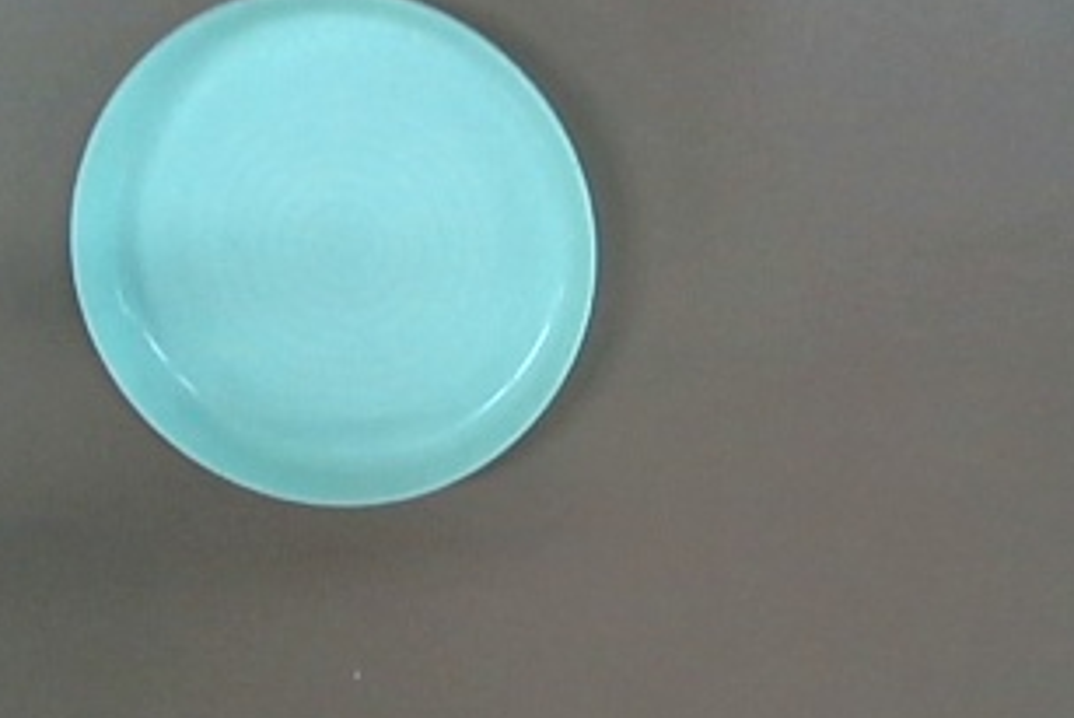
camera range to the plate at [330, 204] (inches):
19.2
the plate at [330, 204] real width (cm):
18.7
